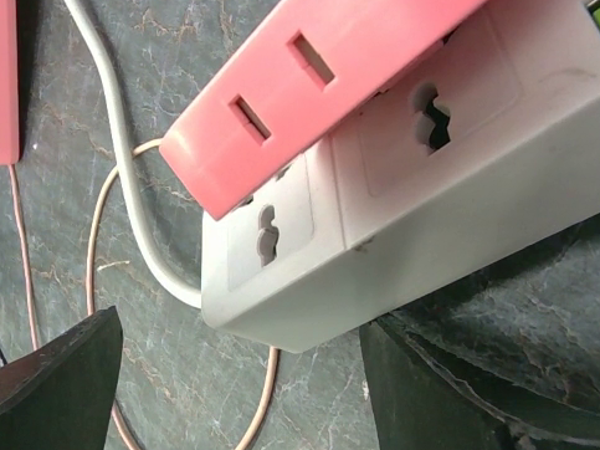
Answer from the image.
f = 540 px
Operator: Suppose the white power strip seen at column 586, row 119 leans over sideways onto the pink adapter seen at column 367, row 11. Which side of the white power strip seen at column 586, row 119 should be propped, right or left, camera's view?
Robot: left
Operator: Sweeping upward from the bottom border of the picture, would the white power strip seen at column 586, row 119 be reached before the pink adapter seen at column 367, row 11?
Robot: yes
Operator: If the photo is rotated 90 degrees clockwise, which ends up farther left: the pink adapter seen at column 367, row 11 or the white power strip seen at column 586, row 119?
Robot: the white power strip
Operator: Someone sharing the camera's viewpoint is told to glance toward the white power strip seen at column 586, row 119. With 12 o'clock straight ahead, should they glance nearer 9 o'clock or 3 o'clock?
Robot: 3 o'clock
